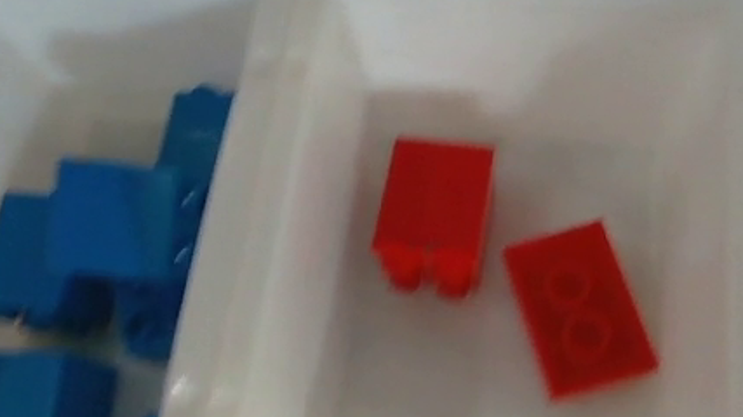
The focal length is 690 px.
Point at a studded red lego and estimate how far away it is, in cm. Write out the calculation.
Pixel: (580, 313)
Opposite edges: (554, 236), (606, 385)
Size in the image = √((606 - 554)² + (385 - 236)²) = 158 px
Actual size ≈ 4.6 cm
Depth = focal length × actual size / size in the image = 690 × 4.6 / 158 = 20.1 cm
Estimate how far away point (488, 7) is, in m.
0.181
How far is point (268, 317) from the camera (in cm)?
16.0
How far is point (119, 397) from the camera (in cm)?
23.6
